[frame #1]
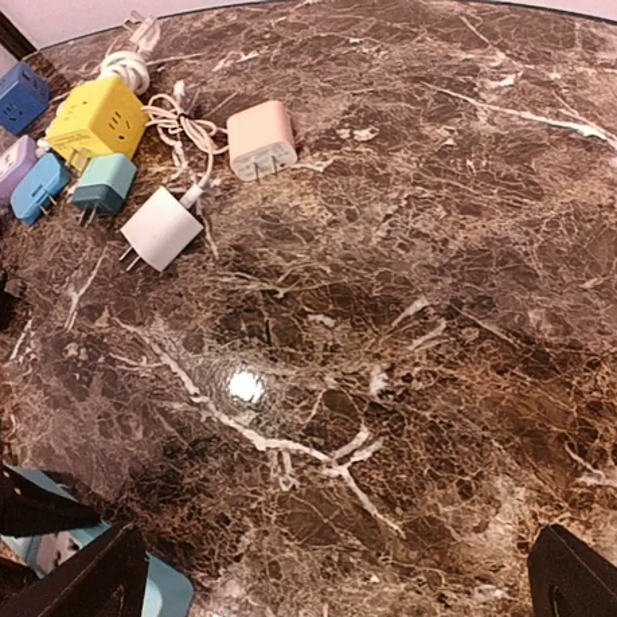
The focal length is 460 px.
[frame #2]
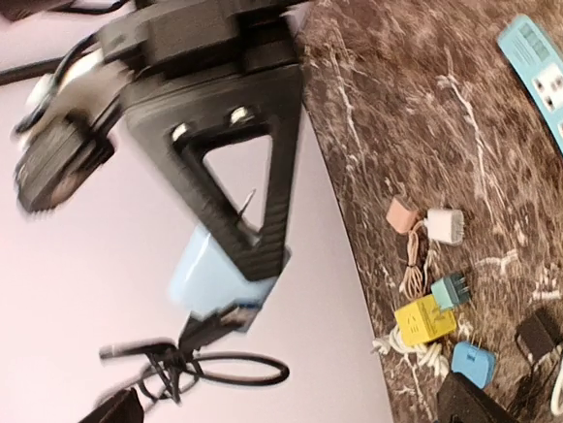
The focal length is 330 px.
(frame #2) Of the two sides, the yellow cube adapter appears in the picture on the right.
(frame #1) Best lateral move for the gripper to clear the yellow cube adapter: right.
